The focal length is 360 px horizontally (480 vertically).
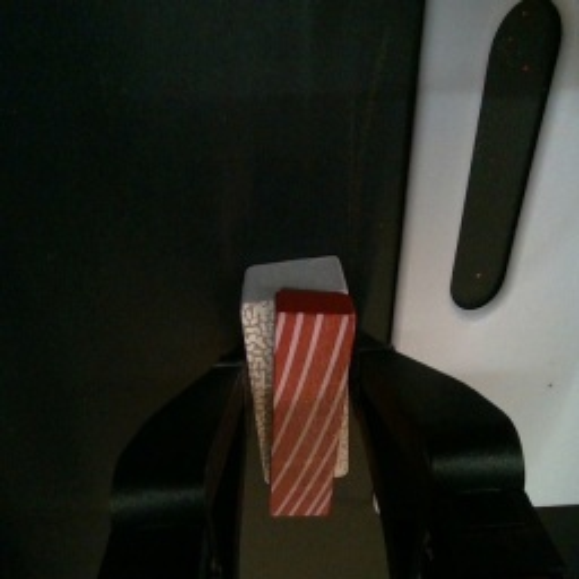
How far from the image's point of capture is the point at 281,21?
106 mm

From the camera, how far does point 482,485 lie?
7.1cm

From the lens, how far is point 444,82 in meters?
0.112

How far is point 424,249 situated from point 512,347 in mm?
54

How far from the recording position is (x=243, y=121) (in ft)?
0.388

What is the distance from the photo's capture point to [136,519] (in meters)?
0.069

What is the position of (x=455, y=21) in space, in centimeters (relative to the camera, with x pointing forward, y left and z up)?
(10.5, -4.9, 6.1)

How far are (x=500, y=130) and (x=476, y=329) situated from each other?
60 mm

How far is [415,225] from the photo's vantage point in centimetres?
12.9

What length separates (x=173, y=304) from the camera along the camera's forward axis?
0.144 meters

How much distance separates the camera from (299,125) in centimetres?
11.8

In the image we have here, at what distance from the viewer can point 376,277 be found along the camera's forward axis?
136 millimetres

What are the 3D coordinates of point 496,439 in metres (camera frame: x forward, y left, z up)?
(0.072, -0.042, -0.023)

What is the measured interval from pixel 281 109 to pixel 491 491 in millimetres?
98

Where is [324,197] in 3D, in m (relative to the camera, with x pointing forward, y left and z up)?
(0.125, -0.012, 0.025)
